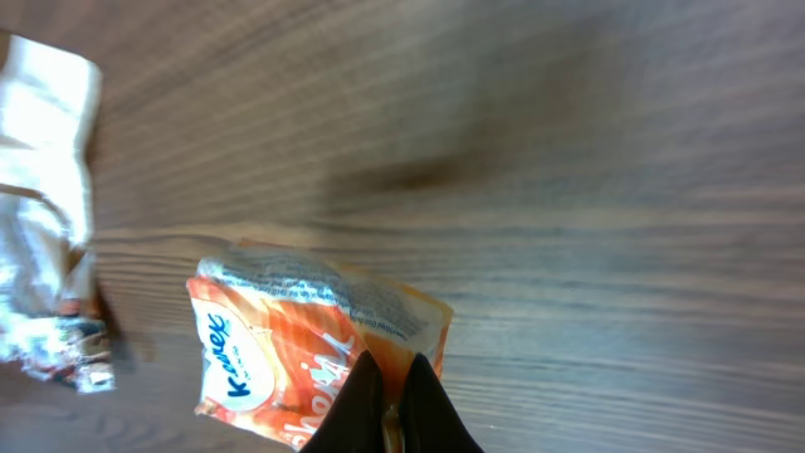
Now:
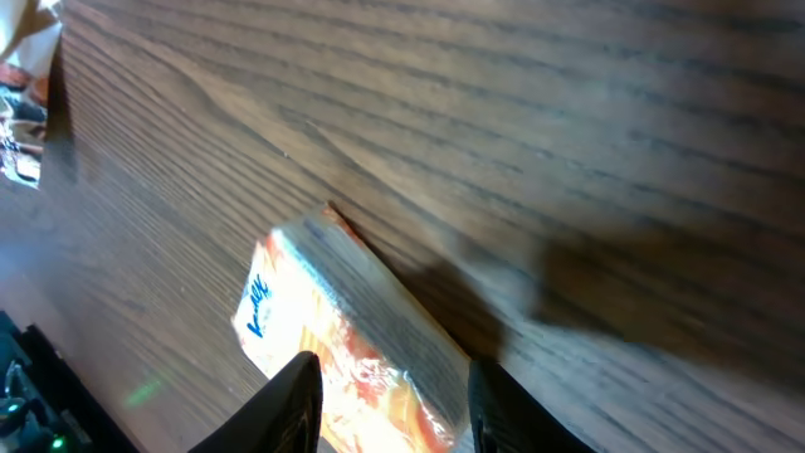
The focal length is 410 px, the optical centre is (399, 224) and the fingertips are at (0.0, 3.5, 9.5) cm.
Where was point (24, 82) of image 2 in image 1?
[78, 307]
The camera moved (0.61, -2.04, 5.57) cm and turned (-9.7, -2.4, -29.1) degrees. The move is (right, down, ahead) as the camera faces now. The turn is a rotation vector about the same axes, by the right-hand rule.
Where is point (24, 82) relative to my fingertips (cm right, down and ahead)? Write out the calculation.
Match in image 1: (78, 307)
Lens distortion: small
With the camera's turn undone = (78, 307) rotated by (9.7, 2.4, 29.1) degrees = (118, 80)
Disparity in x = 118 - 24 = 94 px
Pixels from centre = 118 - 399 = -281 px
Depth = (focal length × move right - pixels from centre × move ahead) / disparity = (410 × 0.61 - (-281) × 5.57) / 94 = (250.1 - (-1565.17)) / 94 = 1815.27 / 94 = 19.3 cm
Right of the camera ≈ -17.8 cm
Down from the camera ≈ -6.8 cm
From the fingertips = (right, down, depth) - fingertips = (-17.8, -6.8, 19.3) - (0.0, 3.5, 9.5) = (-17.8, -10.3, 9.8) cm
Between the fingers? no
